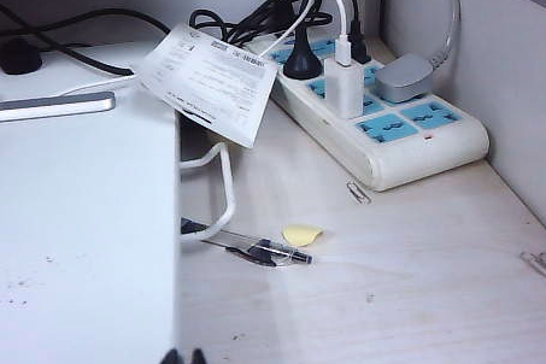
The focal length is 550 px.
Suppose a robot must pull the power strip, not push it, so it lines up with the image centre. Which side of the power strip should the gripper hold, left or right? left
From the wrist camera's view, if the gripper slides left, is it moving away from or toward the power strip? away from
